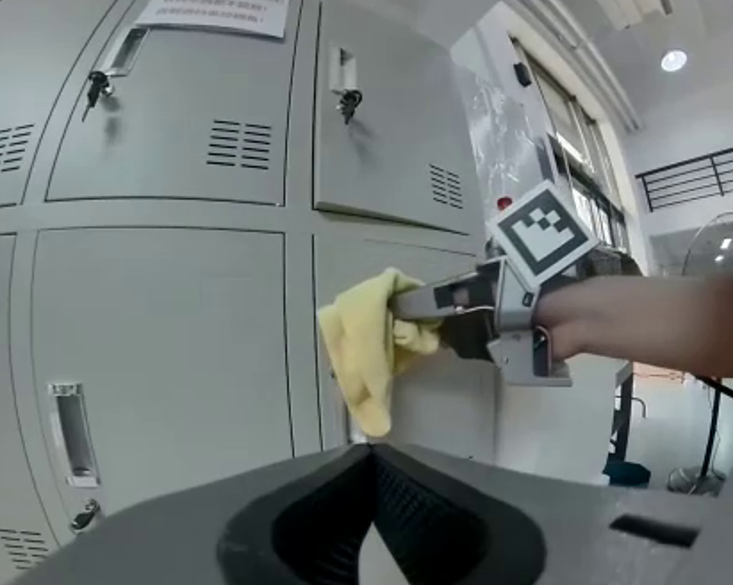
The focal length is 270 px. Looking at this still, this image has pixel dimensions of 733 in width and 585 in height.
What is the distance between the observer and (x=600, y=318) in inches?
6.97

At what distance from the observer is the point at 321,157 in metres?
0.299

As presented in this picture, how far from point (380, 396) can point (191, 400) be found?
0.614ft

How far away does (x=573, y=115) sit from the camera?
335.4 centimetres

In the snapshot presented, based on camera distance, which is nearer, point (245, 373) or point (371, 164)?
point (245, 373)

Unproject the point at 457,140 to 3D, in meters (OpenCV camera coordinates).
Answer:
(0.159, -0.270, 0.433)

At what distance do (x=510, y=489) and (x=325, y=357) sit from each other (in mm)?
244

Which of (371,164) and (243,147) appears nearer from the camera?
(243,147)

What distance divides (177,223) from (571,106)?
5734 millimetres

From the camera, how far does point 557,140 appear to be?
2.361 m

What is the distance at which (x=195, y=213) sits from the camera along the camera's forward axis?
24.2 cm

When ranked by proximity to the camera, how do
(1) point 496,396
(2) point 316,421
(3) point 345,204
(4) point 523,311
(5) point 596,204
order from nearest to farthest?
(4) point 523,311
(2) point 316,421
(3) point 345,204
(1) point 496,396
(5) point 596,204

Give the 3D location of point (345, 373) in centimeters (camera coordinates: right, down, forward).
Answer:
(-2.3, 8.6, 27.7)

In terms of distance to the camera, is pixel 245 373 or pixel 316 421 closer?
pixel 245 373

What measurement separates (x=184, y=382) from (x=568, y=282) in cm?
34.9

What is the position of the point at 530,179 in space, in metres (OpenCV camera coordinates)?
(0.472, -0.335, 0.689)

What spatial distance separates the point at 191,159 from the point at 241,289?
0.502 feet

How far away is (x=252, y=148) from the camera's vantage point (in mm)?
275

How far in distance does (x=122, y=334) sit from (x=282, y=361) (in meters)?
0.159

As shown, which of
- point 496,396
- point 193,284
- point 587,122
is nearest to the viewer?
point 193,284

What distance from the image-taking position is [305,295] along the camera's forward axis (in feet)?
0.933

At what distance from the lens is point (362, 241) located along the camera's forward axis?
1.062 feet

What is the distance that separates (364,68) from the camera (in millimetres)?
352
